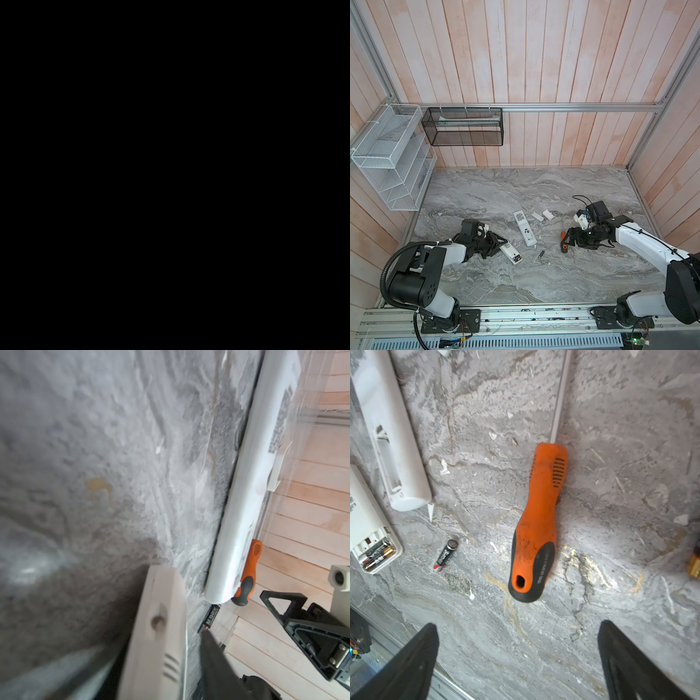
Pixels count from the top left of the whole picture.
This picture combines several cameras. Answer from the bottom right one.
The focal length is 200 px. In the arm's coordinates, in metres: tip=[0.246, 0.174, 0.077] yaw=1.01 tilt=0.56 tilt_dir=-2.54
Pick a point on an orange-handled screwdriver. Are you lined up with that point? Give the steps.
Orange-handled screwdriver: at (537, 522)
Going straight down, the gripper lands at: (548, 584)
Offset right in the picture ≈ -0.008 m
Offset up in the picture ≈ 0.040 m
Picture right, in the arm's axes = (cos(yaw), sin(yaw)) = (cos(1.01), sin(1.01)) = (0.532, 0.847)
Picture up, in the arm's axes = (-sin(yaw), cos(yaw)) = (-0.847, 0.532)
Move = offset right × picture right + offset up × picture up = -0.008 × (0.532, 0.847) + 0.040 × (-0.847, 0.532) = (-0.038, 0.015) m
Target = tip + move = (0.246, 0.174) + (-0.038, 0.015) = (0.208, 0.189) m
Distance to move = √((-0.038)² + 0.015²) = 0.041 m
Lined up (within 0.02 m)? 0.041 ≥ 0.02, so no
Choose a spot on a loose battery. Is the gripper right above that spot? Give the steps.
Loose battery: at (446, 555)
Going straight down, the gripper lands at: (548, 584)
Offset right in the picture ≈ -0.111 m
Offset up in the picture ≈ -0.008 m (measured parallel to the ground, though from here the point appears above the landing spot)
Picture right, in the arm's axes = (cos(yaw), sin(yaw)) = (cos(1.01), sin(1.01)) = (0.532, 0.847)
Picture up, in the arm's axes = (-sin(yaw), cos(yaw)) = (-0.847, 0.532)
Move = offset right × picture right + offset up × picture up = -0.111 × (0.532, 0.847) + (-0.008) × (-0.847, 0.532) = (-0.052, -0.098) m
Target = tip + move = (0.246, 0.174) + (-0.052, -0.098) = (0.194, 0.076) m
Distance to move = √((-0.052)² + (-0.098)²) = 0.111 m
Lined up (within 0.02 m)? 0.111 ≥ 0.02, so no
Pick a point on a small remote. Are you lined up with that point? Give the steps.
Small remote: at (360, 519)
Going straight down, the gripper lands at: (548, 584)
Offset right in the picture ≈ -0.241 m
Offset up in the picture ≈ 0.015 m
Picture right, in the arm's axes = (cos(yaw), sin(yaw)) = (cos(1.01), sin(1.01)) = (0.532, 0.847)
Picture up, in the arm's axes = (-sin(yaw), cos(yaw)) = (-0.847, 0.532)
Move = offset right × picture right + offset up × picture up = -0.241 × (0.532, 0.847) + 0.015 × (-0.847, 0.532) = (-0.141, -0.196) m
Target = tip + move = (0.246, 0.174) + (-0.141, -0.196) = (0.105, -0.022) m
Distance to move = √((-0.141)² + (-0.196)²) = 0.241 m
Lined up (within 0.02 m)? 0.241 ≥ 0.02, so no
